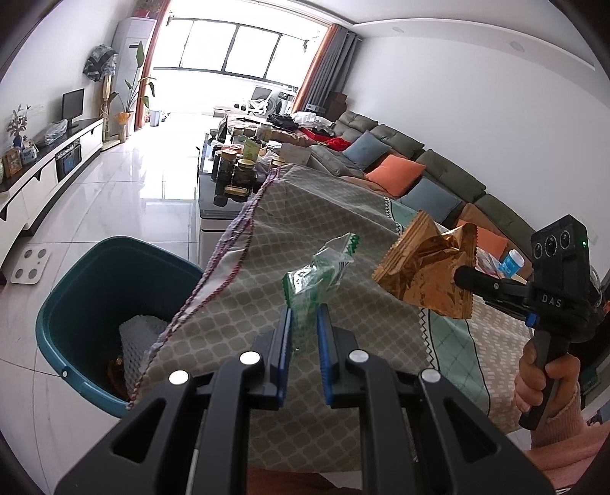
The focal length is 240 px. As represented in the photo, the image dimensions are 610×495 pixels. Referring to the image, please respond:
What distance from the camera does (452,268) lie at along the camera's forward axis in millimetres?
176

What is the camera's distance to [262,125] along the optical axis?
65.68 inches

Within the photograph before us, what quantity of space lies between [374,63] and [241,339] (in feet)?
12.067

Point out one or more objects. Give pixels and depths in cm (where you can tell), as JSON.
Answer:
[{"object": "white TV cabinet", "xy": [42, 175]}, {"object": "white scale", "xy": [30, 264]}, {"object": "patterned tablecloth", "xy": [305, 213], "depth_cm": 29.3}, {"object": "gold wrapper", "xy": [429, 270], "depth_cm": 18.1}, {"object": "teal bin", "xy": [95, 304]}, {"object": "coffee table", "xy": [228, 194], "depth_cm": 96.8}]

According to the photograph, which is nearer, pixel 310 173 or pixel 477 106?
pixel 310 173

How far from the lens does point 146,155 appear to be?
1825 mm

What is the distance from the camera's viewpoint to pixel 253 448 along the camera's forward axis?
0.339 ft

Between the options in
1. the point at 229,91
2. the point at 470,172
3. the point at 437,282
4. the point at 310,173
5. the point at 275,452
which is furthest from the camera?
the point at 229,91

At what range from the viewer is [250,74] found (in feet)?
11.229

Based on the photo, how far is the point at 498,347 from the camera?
240 mm

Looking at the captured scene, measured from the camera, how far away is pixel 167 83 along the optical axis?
2.785 metres

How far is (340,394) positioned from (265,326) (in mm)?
106

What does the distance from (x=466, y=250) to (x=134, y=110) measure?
3477 millimetres

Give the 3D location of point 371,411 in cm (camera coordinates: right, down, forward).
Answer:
(1.8, 4.5, 5.4)

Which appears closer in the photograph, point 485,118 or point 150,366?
point 150,366

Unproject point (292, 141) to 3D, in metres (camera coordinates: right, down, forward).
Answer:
(-0.144, -1.089, 2.107)

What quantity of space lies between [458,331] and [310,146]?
2.243 meters

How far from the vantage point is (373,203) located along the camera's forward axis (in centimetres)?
42.6
